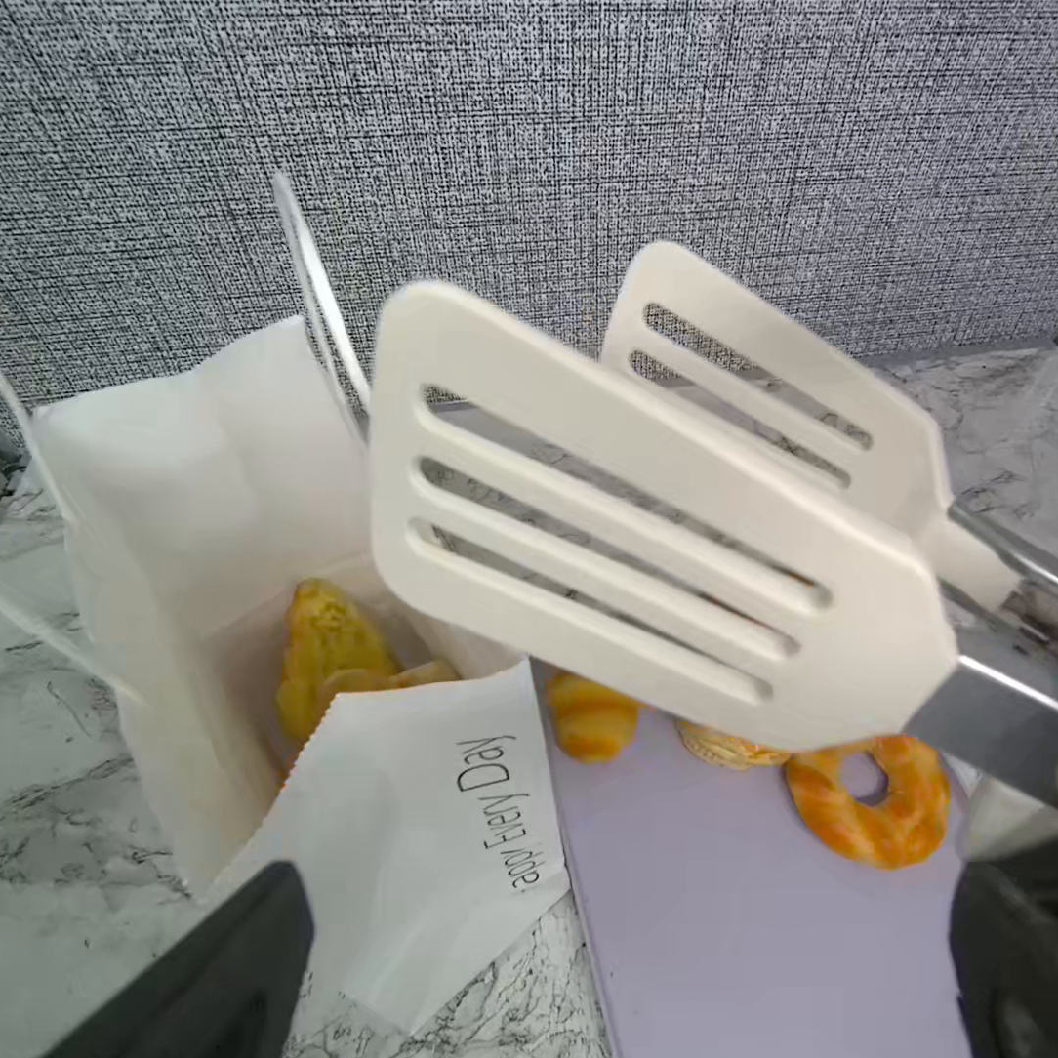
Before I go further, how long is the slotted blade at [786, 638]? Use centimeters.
~9.0 cm
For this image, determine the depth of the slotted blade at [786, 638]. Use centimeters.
~10.2 cm
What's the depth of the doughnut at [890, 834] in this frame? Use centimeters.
~40.9 cm
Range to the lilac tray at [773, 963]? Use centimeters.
~38.4 cm
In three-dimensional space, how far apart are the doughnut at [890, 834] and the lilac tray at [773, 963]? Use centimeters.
~10.3 cm
